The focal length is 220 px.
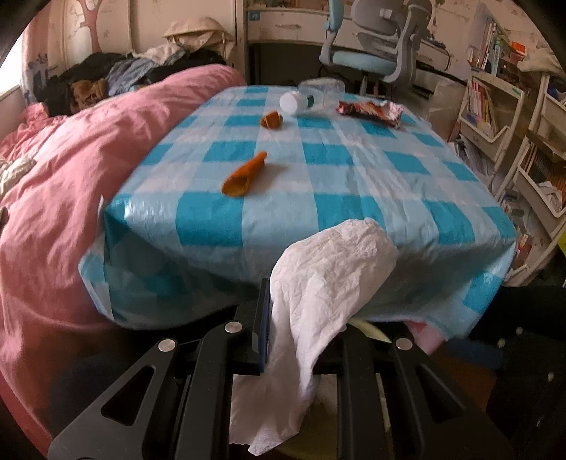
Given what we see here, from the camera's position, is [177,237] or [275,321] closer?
[275,321]

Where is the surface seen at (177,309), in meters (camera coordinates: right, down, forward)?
(-0.116, 0.087, 0.212)

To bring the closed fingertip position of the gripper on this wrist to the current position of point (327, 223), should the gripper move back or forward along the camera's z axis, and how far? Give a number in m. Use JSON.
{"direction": "forward", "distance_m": 0.030}

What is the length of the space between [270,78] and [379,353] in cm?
175.6

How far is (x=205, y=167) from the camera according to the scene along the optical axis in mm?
208

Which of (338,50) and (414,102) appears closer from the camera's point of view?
(338,50)

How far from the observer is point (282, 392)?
69mm

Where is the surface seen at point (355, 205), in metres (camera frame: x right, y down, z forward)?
(0.062, -0.021, 0.174)

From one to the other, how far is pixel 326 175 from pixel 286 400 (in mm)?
188

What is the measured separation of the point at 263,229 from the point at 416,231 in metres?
0.128

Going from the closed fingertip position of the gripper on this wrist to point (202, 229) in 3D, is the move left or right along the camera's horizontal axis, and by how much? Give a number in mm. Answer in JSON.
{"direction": "left", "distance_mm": 61}

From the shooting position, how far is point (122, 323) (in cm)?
13.2

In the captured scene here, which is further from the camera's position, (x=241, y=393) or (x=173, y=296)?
(x=173, y=296)

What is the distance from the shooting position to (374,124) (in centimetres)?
33.4

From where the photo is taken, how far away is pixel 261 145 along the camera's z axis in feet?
0.812

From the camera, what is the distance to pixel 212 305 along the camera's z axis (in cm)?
26.0

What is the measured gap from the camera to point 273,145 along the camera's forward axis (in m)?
0.249

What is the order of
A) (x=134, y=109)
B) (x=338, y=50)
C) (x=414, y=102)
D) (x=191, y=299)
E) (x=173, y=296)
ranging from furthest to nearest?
1. (x=414, y=102)
2. (x=338, y=50)
3. (x=134, y=109)
4. (x=191, y=299)
5. (x=173, y=296)

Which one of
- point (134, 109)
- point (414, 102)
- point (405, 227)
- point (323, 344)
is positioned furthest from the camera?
point (414, 102)

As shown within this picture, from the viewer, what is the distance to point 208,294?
0.828ft

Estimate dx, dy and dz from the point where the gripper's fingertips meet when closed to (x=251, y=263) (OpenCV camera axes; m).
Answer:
(-0.025, -0.007, 0.049)

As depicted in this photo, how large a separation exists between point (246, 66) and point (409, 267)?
3.930ft

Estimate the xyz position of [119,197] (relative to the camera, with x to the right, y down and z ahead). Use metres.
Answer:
(-0.161, -0.032, 0.172)

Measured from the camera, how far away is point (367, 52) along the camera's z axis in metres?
0.623

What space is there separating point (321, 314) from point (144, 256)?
193mm

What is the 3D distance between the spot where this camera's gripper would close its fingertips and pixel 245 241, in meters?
0.050

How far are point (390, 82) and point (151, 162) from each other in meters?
0.875
